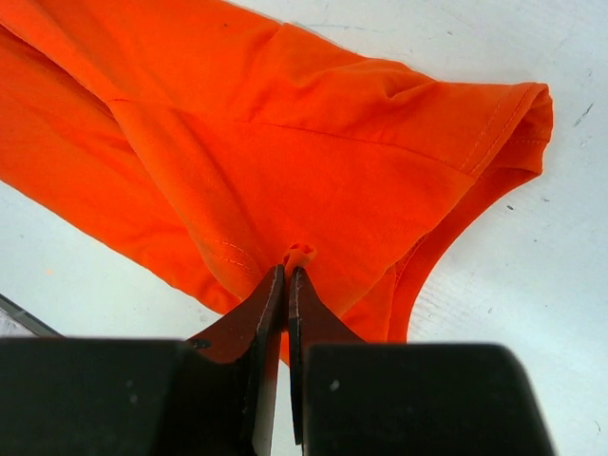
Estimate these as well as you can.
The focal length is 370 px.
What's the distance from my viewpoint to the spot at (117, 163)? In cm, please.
around 29.9 centimetres

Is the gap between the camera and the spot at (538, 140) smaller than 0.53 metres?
yep

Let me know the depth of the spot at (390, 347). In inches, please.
around 1.4 inches

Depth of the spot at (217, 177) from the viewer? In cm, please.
around 26.9 centimetres

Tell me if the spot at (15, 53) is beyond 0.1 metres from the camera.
yep

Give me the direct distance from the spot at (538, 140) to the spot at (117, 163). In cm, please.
around 30.4 centimetres

